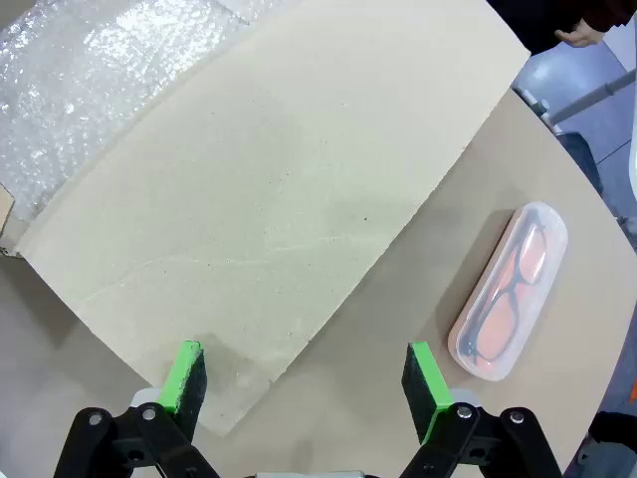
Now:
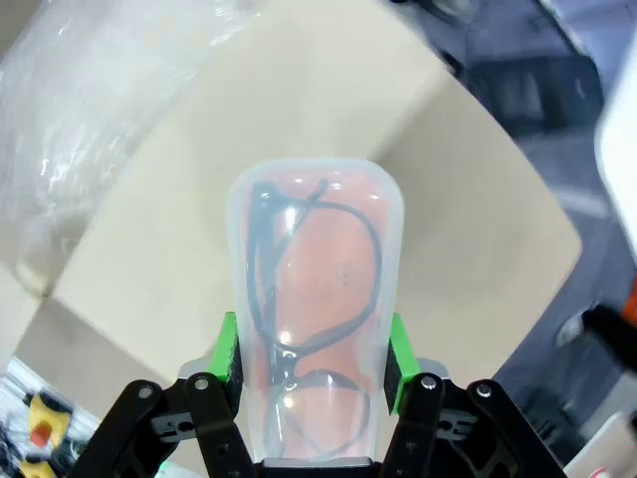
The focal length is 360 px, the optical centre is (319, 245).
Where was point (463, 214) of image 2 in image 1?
[557, 203]
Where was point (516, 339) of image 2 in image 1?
[615, 358]
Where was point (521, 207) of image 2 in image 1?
[601, 200]
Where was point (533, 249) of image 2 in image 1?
[618, 248]
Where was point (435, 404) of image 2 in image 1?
on the gripper
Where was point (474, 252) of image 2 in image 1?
[572, 248]
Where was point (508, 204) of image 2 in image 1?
[590, 196]
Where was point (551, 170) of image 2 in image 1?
hidden
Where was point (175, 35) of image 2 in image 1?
out of view
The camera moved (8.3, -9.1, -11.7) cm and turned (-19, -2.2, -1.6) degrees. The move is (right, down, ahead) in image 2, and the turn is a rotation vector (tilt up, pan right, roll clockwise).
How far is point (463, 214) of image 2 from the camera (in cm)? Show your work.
Match in image 1: (557, 203)
Lens distortion: too large to triangulate
Estimated depth: about 37.3 cm
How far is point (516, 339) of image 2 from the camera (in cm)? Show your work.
Match in image 1: (615, 358)
Lens distortion: too large to triangulate
Estimated depth: about 43.5 cm
